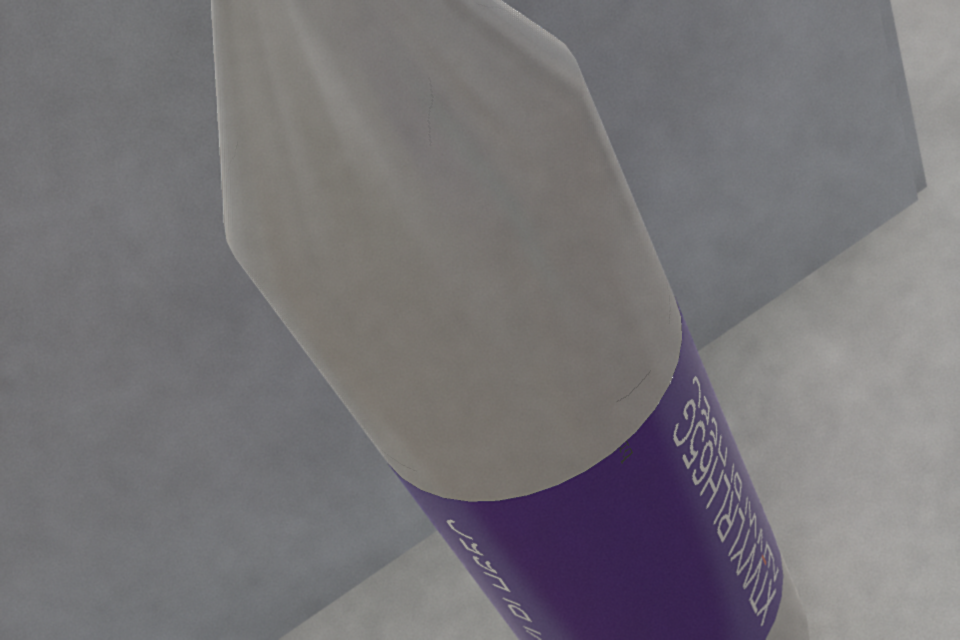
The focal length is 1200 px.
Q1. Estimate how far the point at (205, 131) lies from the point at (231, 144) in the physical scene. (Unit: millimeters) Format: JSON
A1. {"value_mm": 126}

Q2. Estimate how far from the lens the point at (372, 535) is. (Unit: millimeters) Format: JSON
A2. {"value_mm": 485}

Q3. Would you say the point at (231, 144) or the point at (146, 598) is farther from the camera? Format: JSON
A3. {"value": "point at (146, 598)"}

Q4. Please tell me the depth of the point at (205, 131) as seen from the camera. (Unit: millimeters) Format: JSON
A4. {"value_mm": 367}

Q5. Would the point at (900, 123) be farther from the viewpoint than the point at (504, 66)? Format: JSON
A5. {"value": true}

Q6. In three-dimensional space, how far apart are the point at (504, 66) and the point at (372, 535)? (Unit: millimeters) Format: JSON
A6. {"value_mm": 284}

